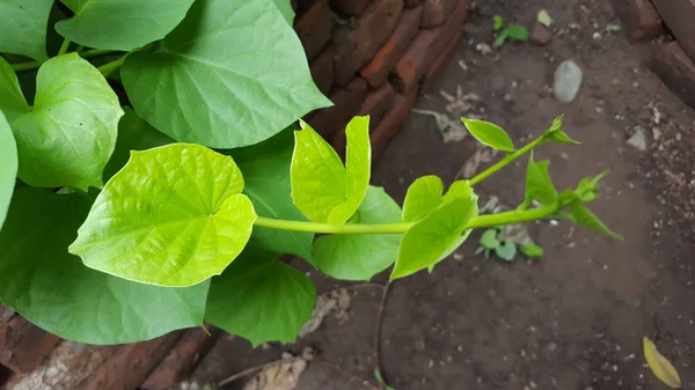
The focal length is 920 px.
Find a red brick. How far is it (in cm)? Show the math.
Location: (393, 48)
Opposite edges: (370, 86), (421, 7)
Apparent size = sqrt((421 - 370)**2 + (86 - 7)**2) = 94 px
True size ~ 13.0 cm
Distance from the camera = focal length * true size / apparent size = 920 * 13.0 / 94 = 127.2 cm
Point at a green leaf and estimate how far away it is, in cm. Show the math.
Location: (169, 218)
Opposite edges: (72, 252), (241, 190)
Apparent size = sqrt((241 - 72)**2 + (252 - 190)**2) = 180 px
True size ~ 10.5 cm
Distance from the camera = focal length * true size / apparent size = 920 * 10.5 / 180 = 53.7 cm
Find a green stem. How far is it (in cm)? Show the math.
Location: (404, 225)
Opposite edges: (256, 225), (555, 211)
Apparent size = sqrt((555 - 256)**2 + (225 - 211)**2) = 299 px
True size ~ 18.9 cm
Distance from the camera = focal length * true size / apparent size = 920 * 18.9 / 299 = 58.2 cm
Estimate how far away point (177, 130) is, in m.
0.646
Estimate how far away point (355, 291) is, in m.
1.300
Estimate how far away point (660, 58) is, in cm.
156.2
